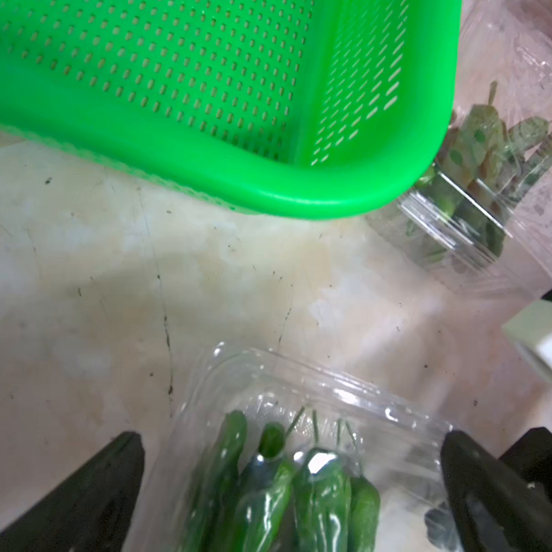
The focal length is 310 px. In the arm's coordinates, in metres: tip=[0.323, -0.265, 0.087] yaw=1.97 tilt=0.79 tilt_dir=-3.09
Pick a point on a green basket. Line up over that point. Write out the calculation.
Green basket: pixel (278, 106)
Spot straight below the gripper: (242, 412)
Offset right in the image ≈ 0.015 m
Offset up in the image ≈ 0.176 m
Image right, in the arm's axes = (cos(yaw), sin(yaw)) = (cos(1.97), sin(1.97)) = (-0.389, 0.921)
Image up, in the arm's axes = (-sin(yaw), cos(yaw)) = (-0.921, -0.389)
Move = offset right × image right + offset up × image up = 0.015 × (-0.389, 0.921) + 0.176 × (-0.921, -0.389) = (-0.168, -0.055) m
Goal = tip + move = (0.323, -0.265) + (-0.168, -0.055) = (0.155, -0.320) m
Length of the move = √((-0.168)² + (-0.055)²) = 0.177 m
Lined up before the move (within 0.02 m)? 0.177 ≥ 0.02, so no
